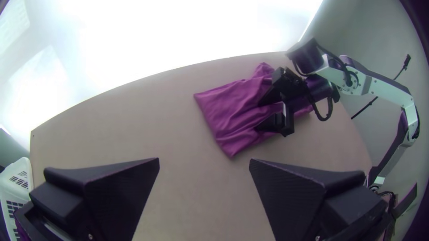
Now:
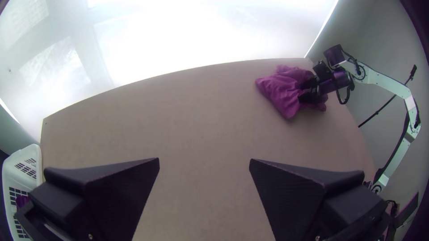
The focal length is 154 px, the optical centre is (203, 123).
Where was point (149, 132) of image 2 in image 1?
[128, 140]
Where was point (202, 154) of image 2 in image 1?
[181, 160]
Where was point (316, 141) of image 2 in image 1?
[305, 139]
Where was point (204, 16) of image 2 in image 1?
[184, 14]
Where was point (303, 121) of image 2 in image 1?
hidden
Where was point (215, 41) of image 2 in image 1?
[197, 39]
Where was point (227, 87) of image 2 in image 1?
[207, 87]
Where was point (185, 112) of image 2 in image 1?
[163, 117]
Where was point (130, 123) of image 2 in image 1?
[109, 131]
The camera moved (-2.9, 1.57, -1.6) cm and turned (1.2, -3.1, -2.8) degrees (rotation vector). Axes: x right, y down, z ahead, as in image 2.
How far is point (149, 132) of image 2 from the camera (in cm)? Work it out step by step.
Same point in image 1: (128, 140)
Lens distortion: too large to triangulate
Depth by eye ≈ 33.8 cm
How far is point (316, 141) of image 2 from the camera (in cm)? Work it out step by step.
Same point in image 1: (305, 139)
Lens distortion: too large to triangulate
Depth by eye ≈ 38.7 cm
